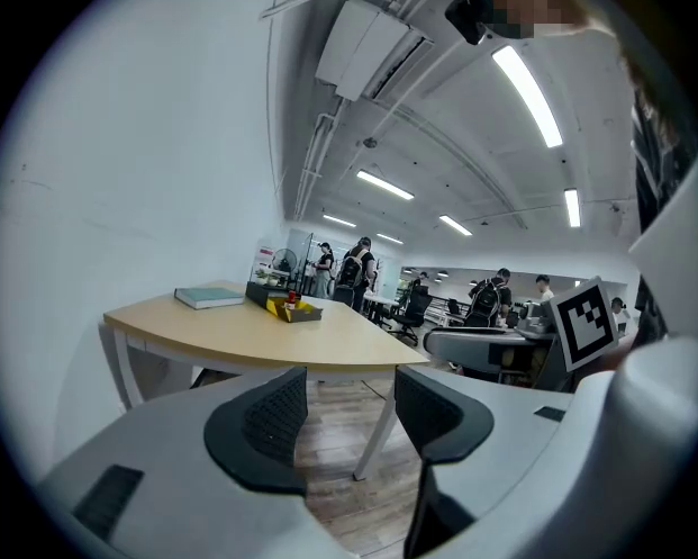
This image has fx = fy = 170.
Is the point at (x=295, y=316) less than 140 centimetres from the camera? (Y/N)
Y
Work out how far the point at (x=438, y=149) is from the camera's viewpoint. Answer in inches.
around 97.7 inches
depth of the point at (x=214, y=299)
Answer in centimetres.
around 55.7 centimetres
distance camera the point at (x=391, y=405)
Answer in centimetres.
around 55.4 centimetres
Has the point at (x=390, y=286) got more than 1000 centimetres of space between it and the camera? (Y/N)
N
